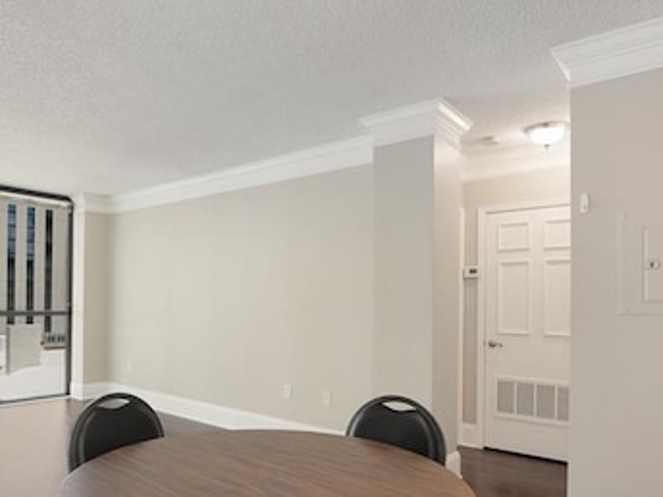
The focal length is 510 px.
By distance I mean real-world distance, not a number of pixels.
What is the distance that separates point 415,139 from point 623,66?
4.04ft

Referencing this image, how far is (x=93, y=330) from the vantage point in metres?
6.01

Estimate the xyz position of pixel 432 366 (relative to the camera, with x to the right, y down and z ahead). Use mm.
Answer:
(657, 817, 3509)

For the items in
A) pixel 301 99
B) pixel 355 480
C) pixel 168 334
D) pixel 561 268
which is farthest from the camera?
pixel 168 334

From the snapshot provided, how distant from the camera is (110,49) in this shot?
103 inches

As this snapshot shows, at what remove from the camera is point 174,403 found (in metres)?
5.33

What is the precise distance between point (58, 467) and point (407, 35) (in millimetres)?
3699

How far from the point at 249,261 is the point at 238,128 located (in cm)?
148

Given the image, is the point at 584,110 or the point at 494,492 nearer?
the point at 584,110

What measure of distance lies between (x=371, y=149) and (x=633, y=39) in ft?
6.22

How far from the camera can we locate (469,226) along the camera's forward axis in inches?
194

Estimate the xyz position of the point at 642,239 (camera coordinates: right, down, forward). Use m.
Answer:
(1.48, -0.02, 2.73)

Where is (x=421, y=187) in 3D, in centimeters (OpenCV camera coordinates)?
(58, -39, 366)

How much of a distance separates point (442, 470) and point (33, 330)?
567 centimetres

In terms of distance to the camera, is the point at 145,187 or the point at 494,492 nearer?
the point at 494,492

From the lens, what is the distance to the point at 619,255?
2773 mm

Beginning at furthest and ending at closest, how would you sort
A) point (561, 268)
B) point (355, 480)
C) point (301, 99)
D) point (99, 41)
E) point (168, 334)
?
point (168, 334) → point (561, 268) → point (301, 99) → point (99, 41) → point (355, 480)

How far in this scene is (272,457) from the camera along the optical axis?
1.75 metres

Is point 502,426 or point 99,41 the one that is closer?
point 99,41

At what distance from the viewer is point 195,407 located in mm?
5138

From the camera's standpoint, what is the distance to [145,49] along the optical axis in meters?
2.63

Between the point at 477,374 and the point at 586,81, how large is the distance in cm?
270

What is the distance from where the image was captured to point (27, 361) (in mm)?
5644
